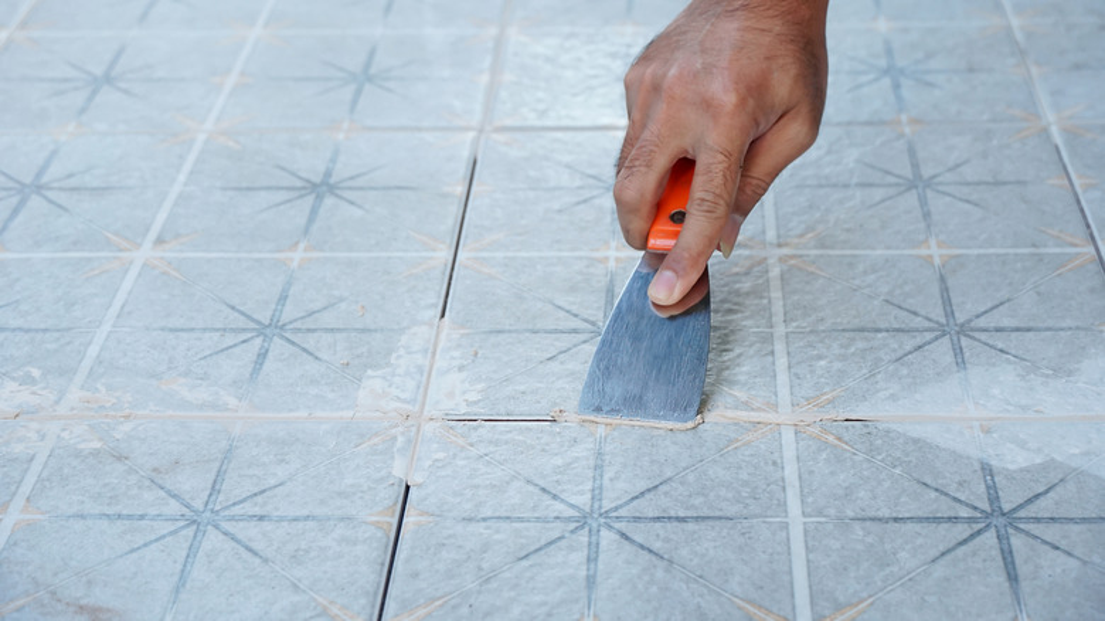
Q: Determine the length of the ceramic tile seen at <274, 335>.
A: 188 millimetres.
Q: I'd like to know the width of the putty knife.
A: 57 millimetres.
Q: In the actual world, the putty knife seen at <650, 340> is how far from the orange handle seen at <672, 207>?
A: 74 millimetres.
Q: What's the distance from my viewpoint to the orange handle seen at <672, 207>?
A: 837 millimetres.
